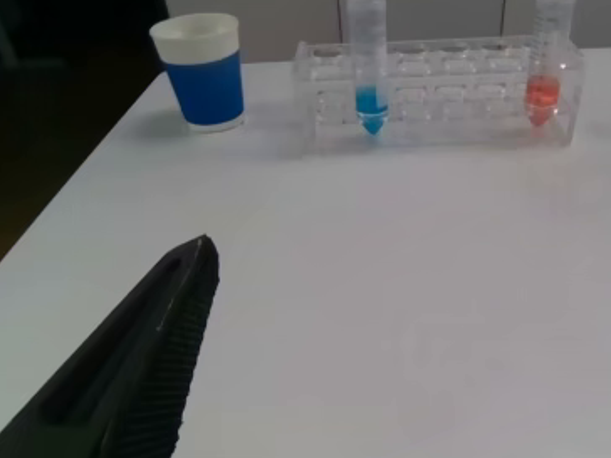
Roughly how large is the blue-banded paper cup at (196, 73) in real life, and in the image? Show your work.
True span ≈ 10.5 cm
Opposite edges: (192, 16), (201, 131)
Span in the image = sqrt((201 - 192)^2 + (131 - 16)^2) = 115 px
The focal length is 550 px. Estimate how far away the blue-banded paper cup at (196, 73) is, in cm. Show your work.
Depth = focal length * true span / span in the image = 550 * 10.5 / 115 = 50.2 cm
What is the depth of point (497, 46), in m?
0.485
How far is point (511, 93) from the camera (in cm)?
45.5
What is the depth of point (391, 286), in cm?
33.9
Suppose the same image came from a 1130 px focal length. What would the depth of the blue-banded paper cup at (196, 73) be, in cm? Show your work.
Depth = focal length * true span / span in the image = 1130 * 10.5 / 115 = 103.2 cm
